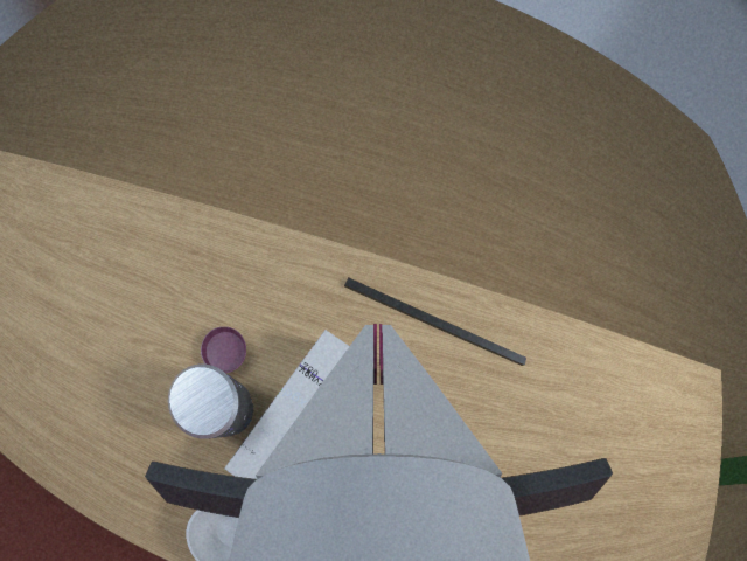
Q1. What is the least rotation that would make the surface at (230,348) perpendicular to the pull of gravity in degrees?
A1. approximately 0 degrees

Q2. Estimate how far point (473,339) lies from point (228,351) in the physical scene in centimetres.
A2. approximately 33.3 cm

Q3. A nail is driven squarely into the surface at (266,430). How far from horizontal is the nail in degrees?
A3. approximately 90 degrees

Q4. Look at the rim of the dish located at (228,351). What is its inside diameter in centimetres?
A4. approximately 5.8 cm

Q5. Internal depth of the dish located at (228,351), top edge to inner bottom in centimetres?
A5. approximately 1.1 cm

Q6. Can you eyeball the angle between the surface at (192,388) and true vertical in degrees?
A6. approximately 90 degrees

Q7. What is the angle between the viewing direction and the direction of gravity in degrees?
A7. approximately 26 degrees

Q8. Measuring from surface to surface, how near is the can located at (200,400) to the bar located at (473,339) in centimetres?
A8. approximately 19.0 cm

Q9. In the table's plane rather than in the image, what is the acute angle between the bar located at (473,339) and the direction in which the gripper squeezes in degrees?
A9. approximately 22 degrees

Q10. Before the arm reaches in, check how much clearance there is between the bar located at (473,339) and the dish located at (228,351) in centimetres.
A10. approximately 15.3 cm

